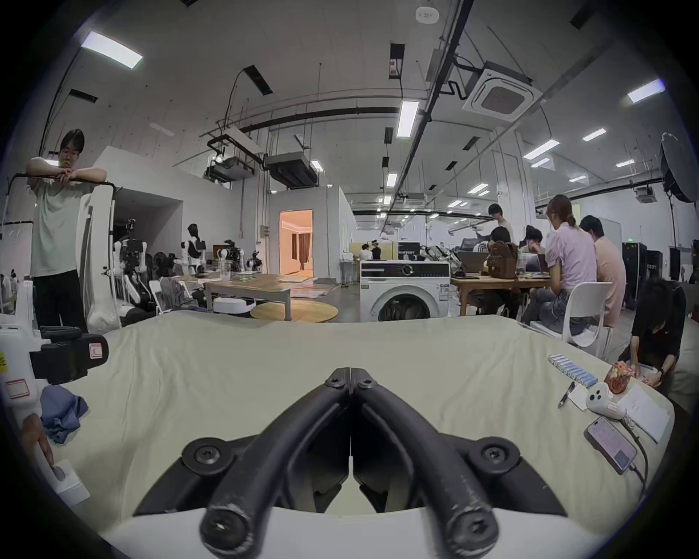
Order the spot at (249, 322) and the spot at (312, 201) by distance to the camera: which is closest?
spot at (249, 322)
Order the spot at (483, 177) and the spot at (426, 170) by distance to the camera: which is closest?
spot at (483, 177)
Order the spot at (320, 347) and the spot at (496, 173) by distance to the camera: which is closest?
spot at (320, 347)
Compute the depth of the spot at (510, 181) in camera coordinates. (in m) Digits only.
4.61
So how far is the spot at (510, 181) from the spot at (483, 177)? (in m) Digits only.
1.56
